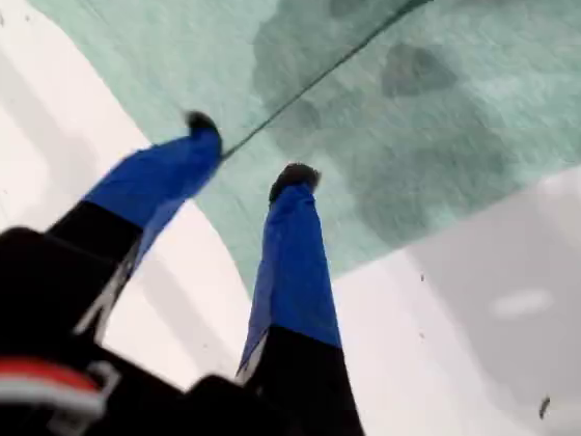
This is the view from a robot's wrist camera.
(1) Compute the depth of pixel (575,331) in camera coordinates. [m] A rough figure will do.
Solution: 0.20 metres
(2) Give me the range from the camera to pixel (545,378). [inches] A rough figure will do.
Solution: 8 inches
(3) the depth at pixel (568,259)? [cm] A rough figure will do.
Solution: 18 centimetres
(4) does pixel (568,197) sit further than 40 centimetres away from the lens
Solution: no
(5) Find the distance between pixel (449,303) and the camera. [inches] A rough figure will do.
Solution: 9 inches
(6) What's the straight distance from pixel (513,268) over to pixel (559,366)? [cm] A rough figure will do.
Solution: 5 centimetres
